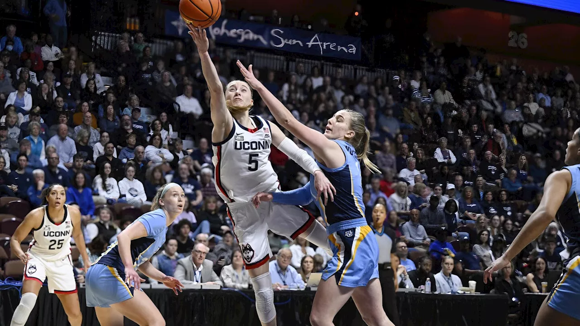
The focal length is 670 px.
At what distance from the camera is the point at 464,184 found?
13312mm

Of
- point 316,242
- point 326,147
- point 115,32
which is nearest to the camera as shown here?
point 326,147

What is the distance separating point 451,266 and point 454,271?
2.28 feet

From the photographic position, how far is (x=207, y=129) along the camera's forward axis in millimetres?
11930

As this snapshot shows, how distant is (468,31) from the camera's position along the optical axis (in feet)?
61.5

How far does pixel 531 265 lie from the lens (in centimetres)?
1104

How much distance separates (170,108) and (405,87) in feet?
19.3

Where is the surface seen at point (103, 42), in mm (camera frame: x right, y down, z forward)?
(-3524, -2276, 12539)

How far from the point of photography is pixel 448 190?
41.7ft

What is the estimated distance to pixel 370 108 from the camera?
13898mm

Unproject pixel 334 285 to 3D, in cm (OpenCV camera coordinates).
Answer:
(26, 72, 393)

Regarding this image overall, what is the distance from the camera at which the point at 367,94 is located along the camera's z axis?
14.6m

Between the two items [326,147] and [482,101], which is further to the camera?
[482,101]

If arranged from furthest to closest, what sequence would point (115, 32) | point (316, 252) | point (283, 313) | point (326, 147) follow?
point (115, 32) → point (316, 252) → point (283, 313) → point (326, 147)

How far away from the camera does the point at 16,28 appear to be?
1215 centimetres

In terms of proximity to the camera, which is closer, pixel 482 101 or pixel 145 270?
pixel 145 270

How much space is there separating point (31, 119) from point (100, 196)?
5.79ft

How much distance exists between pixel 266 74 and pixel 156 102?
3.03 metres

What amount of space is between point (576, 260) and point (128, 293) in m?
2.74

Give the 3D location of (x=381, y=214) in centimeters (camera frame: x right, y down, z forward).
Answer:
(100, 56, 727)

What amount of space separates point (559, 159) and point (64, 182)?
11.0 m

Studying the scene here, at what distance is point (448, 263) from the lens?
9.17 metres

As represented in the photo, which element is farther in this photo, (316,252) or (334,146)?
(316,252)
